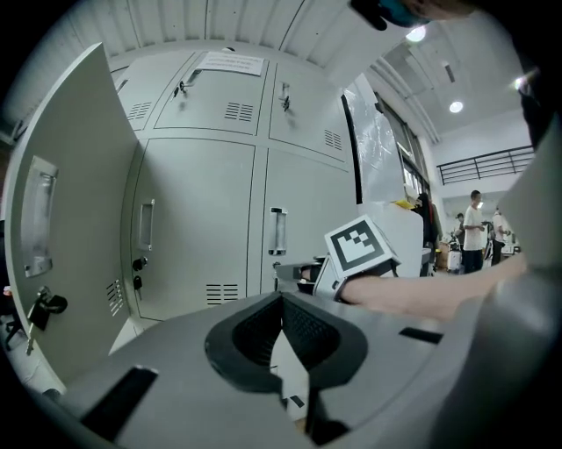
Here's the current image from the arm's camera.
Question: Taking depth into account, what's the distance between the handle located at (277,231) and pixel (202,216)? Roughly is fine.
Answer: approximately 16 centimeters

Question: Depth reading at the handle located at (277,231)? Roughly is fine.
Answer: approximately 30 centimeters

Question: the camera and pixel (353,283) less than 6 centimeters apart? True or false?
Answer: false

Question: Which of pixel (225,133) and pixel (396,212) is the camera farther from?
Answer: pixel (396,212)

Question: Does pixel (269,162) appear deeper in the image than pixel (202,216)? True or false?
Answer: true

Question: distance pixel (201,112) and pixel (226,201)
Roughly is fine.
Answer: approximately 25 centimeters

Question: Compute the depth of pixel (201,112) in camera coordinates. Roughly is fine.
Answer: approximately 24 centimeters

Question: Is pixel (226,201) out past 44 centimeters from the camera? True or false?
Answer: false

